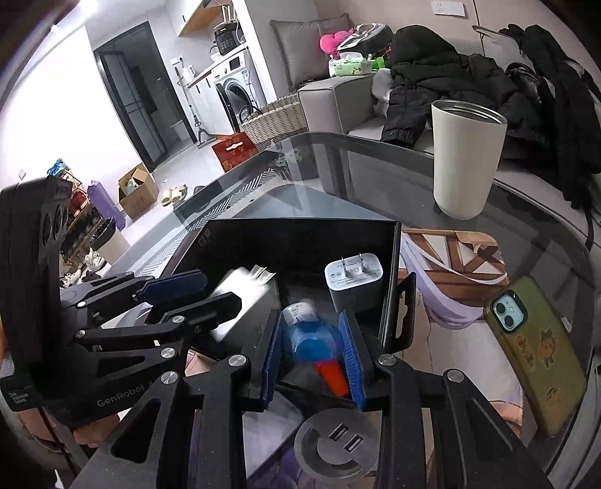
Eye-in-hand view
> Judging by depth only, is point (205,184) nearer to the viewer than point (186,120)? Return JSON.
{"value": true}
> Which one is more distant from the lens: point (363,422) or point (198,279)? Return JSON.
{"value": "point (198,279)"}
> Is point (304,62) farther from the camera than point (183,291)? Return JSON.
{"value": true}
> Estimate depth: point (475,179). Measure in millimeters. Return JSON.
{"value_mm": 181}
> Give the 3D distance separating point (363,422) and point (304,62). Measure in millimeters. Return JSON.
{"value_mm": 1472}
